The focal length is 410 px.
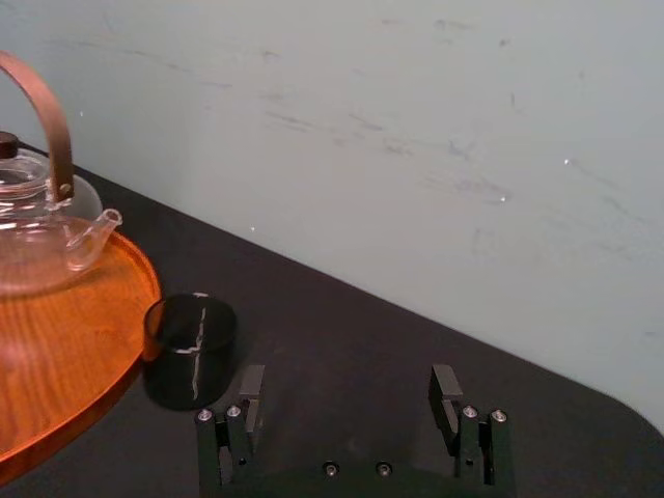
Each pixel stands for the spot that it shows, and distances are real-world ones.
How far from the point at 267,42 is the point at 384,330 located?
32.9 centimetres

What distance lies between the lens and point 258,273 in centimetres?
47.5

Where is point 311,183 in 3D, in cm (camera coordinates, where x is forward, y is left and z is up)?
(47.4, 2.6, 8.4)

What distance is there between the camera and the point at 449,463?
0.31 m

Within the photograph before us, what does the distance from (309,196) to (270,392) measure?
0.24 meters

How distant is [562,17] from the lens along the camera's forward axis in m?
0.33

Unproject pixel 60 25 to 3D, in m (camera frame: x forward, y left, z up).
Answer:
(0.522, 0.353, 0.297)

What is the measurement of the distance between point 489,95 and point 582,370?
303mm

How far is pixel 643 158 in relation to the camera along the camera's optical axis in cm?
33.9

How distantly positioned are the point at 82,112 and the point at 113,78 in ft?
0.28

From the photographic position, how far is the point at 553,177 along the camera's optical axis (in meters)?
0.37

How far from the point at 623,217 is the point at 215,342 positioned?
37.2 cm

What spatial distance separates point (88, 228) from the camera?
349 millimetres

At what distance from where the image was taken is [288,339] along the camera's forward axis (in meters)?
0.39

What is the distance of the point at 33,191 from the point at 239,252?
22.2cm

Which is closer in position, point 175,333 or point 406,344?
point 175,333

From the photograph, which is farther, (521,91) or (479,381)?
(479,381)

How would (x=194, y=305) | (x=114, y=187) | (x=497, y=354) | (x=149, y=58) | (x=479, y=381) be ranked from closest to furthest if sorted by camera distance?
(x=194, y=305) < (x=479, y=381) < (x=497, y=354) < (x=149, y=58) < (x=114, y=187)

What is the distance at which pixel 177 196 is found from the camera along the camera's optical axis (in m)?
0.56

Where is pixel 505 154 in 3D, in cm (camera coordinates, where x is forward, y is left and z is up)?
(38.0, -16.0, 9.5)

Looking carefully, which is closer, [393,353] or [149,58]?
[393,353]

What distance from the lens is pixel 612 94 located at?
1.085ft

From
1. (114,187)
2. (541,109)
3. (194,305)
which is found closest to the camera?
(194,305)
